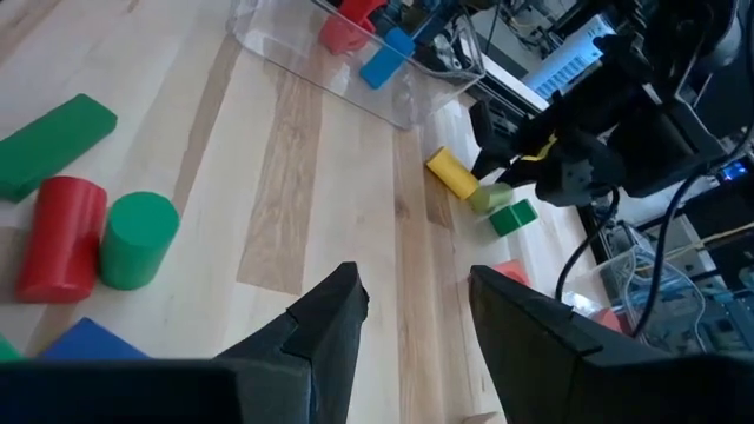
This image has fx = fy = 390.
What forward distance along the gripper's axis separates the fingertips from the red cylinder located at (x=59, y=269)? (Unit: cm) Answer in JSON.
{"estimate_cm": 6.1}
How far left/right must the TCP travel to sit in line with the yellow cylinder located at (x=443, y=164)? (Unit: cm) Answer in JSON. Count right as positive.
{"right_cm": 5.5}
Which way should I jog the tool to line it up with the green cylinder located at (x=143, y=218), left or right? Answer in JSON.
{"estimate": "left"}
